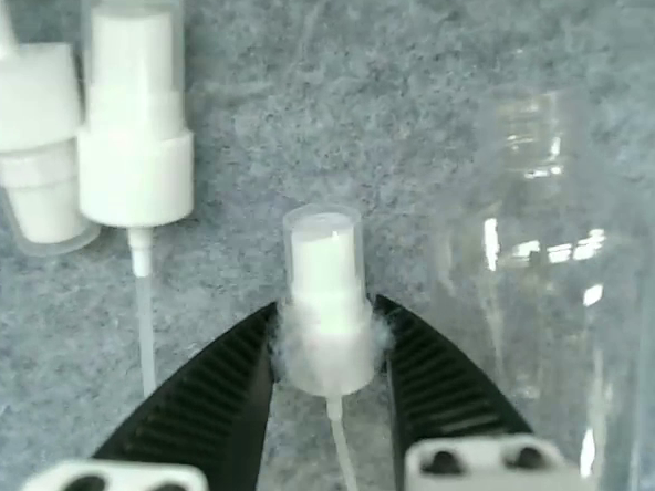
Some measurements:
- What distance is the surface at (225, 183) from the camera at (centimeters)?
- Close to 11.7 centimeters.
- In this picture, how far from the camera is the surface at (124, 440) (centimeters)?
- Depth: 8.3 centimeters.
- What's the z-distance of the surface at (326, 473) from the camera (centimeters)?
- The camera is 15.5 centimeters from the surface at (326, 473).
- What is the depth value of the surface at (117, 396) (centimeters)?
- Estimated at 14.4 centimeters.
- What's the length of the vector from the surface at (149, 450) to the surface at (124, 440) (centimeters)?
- Around 0.5 centimeters, point to point.
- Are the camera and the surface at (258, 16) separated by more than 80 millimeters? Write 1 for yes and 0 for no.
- 1
